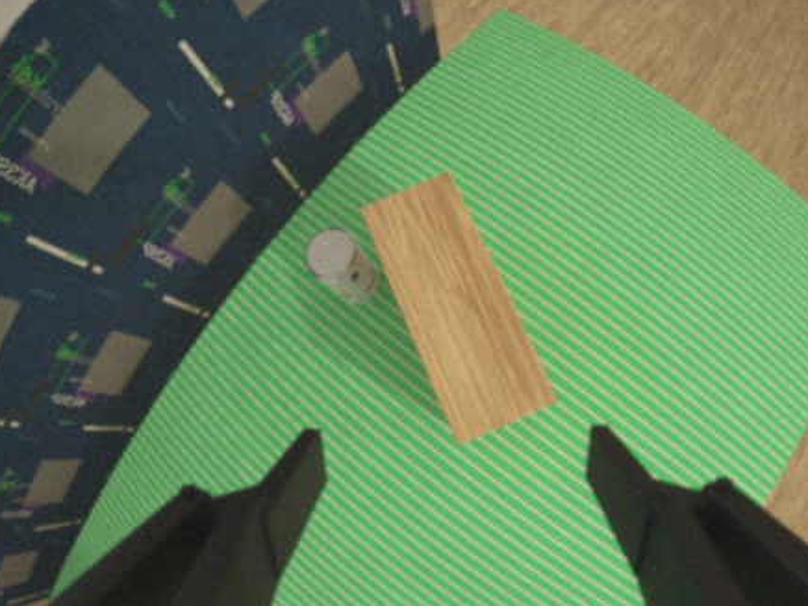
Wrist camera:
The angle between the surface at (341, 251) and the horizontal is 1 degree.
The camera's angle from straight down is 17 degrees.
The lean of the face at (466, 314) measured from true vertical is 90 degrees.
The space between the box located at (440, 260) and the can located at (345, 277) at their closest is 2.6 centimetres.
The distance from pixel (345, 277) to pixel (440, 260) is 14.9 centimetres.
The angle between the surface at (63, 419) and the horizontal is 90 degrees.
